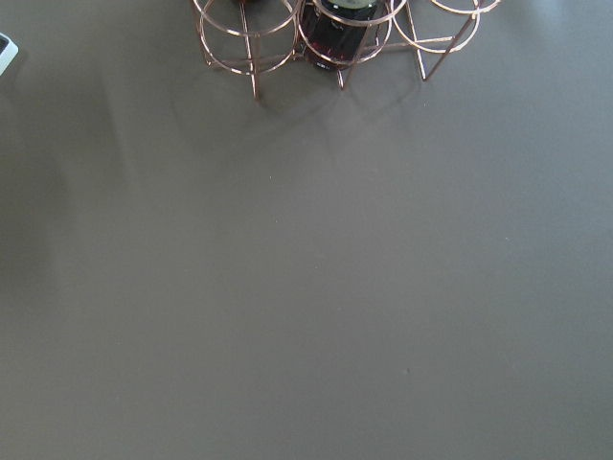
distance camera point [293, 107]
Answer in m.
It's roughly 0.456 meters from the lens.

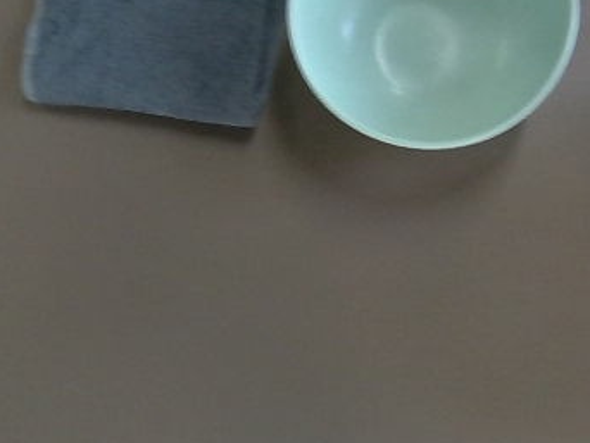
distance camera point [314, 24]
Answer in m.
It's roughly 0.392 meters from the lens.

